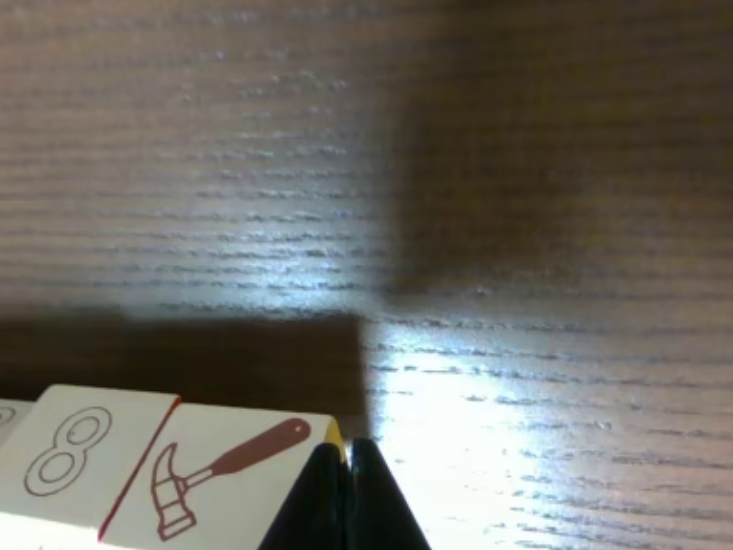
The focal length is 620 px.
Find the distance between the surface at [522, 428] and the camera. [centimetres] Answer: roughly 12.2 centimetres
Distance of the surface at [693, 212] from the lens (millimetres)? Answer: roughly 107 millimetres
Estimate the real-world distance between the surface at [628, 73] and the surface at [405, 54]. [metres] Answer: roughly 0.037 metres
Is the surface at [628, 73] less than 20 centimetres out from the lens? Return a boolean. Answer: true
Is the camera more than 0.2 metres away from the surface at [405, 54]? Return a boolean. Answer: false
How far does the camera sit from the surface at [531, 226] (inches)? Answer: roughly 4.4 inches
